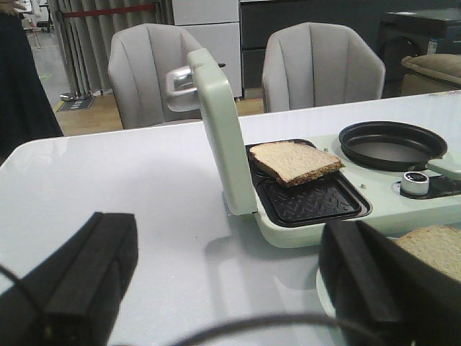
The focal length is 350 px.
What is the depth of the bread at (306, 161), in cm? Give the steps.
Real size ≈ 12.2 cm
Edge pixels: (258, 166), (338, 158)
Apparent size = √((338 − 258)² + (166 − 158)²) = 80 px
Distance from the camera = focal length × real size / apparent size = 350 × 12.2 / 80 = 53.4 cm
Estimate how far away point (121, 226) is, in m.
0.098
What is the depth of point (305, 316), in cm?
10.1
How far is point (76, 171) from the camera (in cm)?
71.8
